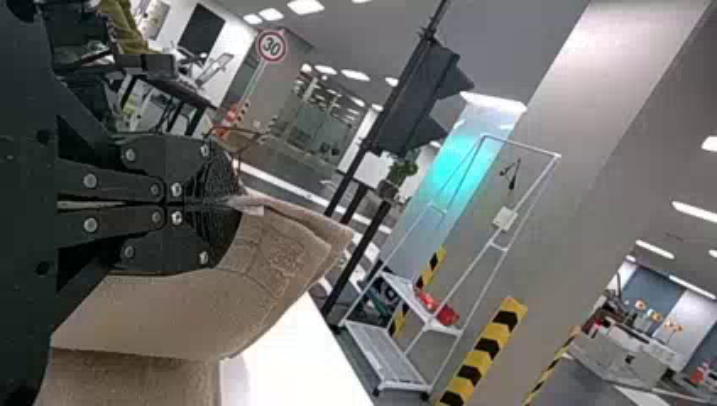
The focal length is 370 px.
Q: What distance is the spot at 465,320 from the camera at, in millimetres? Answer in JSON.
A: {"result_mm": 2135}
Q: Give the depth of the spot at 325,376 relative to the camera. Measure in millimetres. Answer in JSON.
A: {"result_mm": 475}
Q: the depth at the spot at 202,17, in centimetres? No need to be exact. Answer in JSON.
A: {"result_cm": 787}
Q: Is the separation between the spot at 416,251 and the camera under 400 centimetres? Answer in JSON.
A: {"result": true}
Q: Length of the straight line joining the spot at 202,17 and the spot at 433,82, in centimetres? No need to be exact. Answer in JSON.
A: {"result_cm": 758}
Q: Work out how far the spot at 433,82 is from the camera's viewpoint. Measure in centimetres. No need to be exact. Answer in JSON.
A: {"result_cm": 226}
